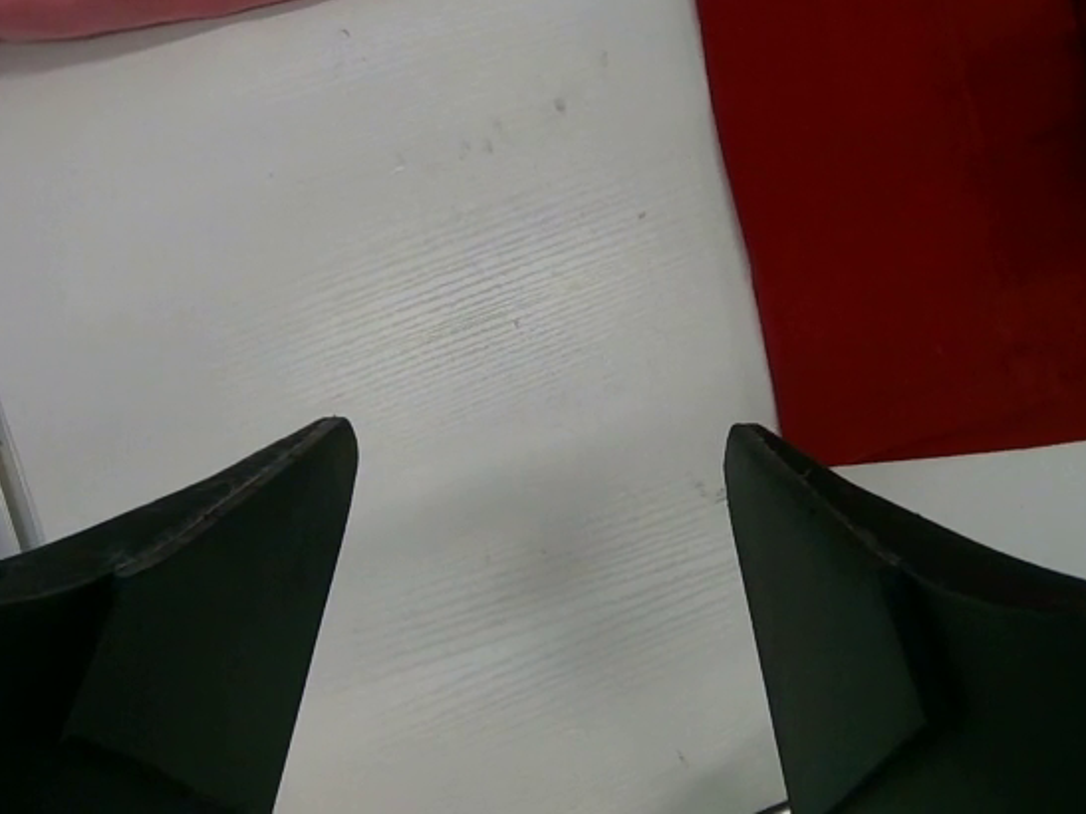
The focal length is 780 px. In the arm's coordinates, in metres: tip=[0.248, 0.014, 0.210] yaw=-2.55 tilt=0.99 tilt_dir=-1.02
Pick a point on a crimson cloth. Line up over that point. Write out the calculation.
Crimson cloth: pixel (983, 278)
Where the gripper would land: (530, 435)
Offset right in the picture ≈ 0.209 m
Offset up in the picture ≈ 0.071 m
Picture right, in the arm's axes = (cos(yaw), sin(yaw)) = (cos(-2.55), sin(-2.55)) = (-0.830, -0.558)
Picture up, in the arm's axes = (-sin(yaw), cos(yaw)) = (0.558, -0.830)
Move = offset right * picture right + offset up * picture up = 0.209 * (-0.830, -0.558) + 0.071 * (0.558, -0.830) = (-0.134, -0.176) m
Goal = tip + move = (0.248, 0.014) + (-0.134, -0.176) = (0.114, -0.162) m
Length of the move = sqrt((-0.134)^2 + (-0.176)^2) = 0.221 m
Lined up already (within 0.02 m)? 0.221 >= 0.02, so no
